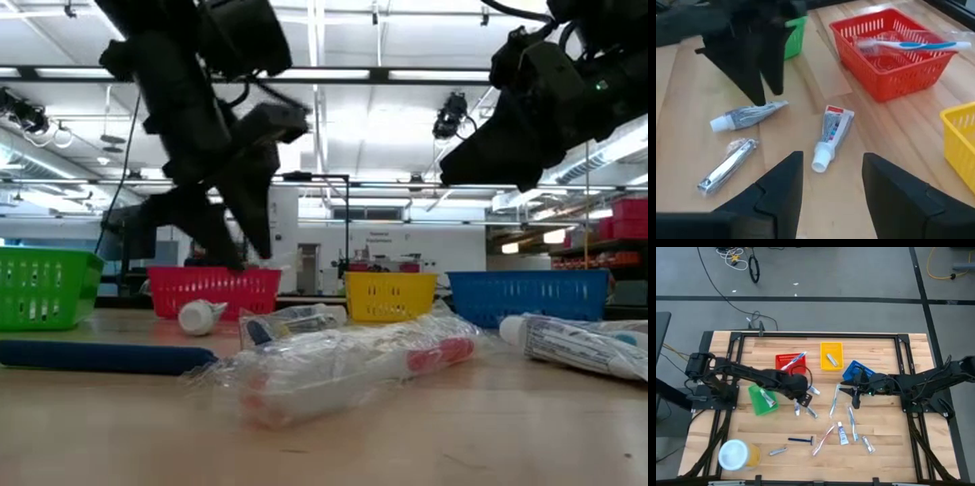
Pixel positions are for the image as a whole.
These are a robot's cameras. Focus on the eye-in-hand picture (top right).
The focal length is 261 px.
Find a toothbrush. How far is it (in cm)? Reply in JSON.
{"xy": [912, 45], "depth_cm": 34.2}
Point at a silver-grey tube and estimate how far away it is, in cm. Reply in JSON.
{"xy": [747, 115], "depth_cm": 32.7}
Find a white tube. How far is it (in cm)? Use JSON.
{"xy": [831, 135], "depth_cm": 28.5}
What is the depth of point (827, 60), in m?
0.428
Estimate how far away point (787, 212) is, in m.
0.072
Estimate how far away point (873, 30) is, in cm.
42.0
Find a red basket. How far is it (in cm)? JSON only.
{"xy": [895, 54], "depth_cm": 36.5}
